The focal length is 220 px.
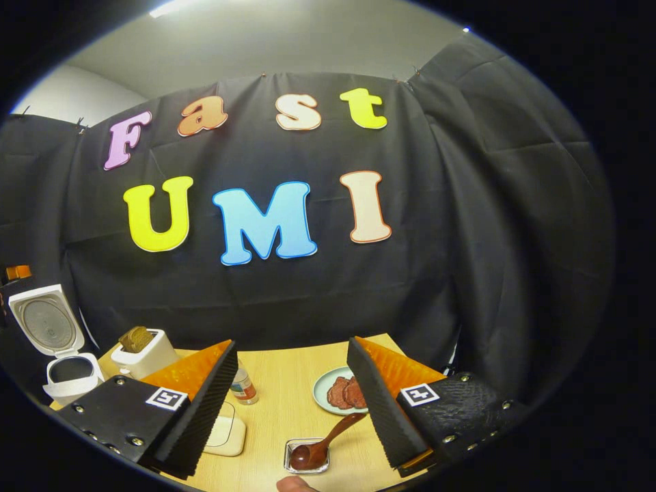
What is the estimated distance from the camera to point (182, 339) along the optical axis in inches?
26.83

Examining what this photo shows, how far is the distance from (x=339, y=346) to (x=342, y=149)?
0.820 meters

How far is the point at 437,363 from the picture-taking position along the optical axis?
0.840 metres

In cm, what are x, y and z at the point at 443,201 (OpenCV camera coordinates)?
(51.7, -22.0, 86.4)

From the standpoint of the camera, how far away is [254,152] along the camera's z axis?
28.89 inches

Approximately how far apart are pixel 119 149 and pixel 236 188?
2.210 feet

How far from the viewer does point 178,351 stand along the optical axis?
23.86 inches

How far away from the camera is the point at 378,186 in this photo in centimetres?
81.8

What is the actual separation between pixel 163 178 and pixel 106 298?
67.2cm

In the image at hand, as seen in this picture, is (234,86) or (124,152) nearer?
(124,152)

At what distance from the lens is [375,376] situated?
90 mm

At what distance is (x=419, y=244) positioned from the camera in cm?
84.4

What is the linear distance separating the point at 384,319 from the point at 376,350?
0.769 m

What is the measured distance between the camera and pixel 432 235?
0.853m

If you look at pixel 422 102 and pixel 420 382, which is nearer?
pixel 420 382

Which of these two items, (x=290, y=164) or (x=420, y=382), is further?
(x=290, y=164)

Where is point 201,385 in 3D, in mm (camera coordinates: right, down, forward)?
(-55, 74, 70)

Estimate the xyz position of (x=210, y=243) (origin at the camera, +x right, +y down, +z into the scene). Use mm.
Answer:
(-415, -11, 707)

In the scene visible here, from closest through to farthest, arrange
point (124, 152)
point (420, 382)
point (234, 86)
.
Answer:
1. point (420, 382)
2. point (124, 152)
3. point (234, 86)

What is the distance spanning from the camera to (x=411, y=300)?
2.753 ft

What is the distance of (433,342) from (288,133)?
1.184 metres

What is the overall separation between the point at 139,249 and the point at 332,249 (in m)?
0.764

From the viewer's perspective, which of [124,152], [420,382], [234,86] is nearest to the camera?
[420,382]
